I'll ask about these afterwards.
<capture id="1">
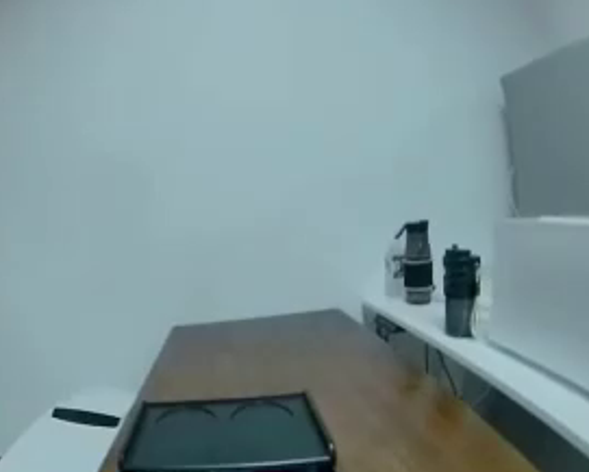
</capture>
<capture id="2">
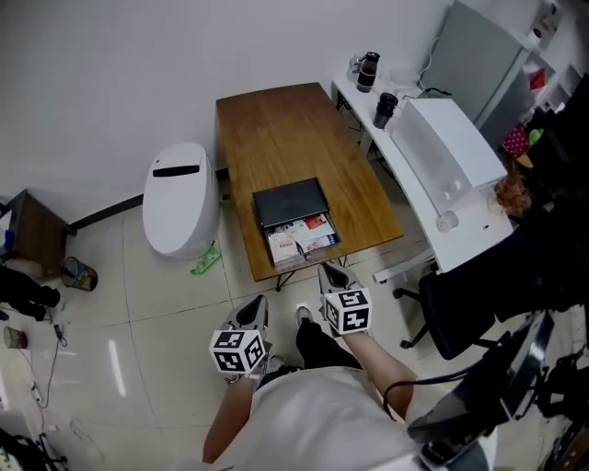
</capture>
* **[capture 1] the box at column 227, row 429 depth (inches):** 13.9
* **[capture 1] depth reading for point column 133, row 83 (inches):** 41.2
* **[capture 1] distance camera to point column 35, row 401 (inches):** 37.3
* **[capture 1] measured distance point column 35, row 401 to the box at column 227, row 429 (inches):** 47.9
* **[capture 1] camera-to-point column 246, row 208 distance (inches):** 44.3
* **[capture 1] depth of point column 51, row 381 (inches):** 38.0
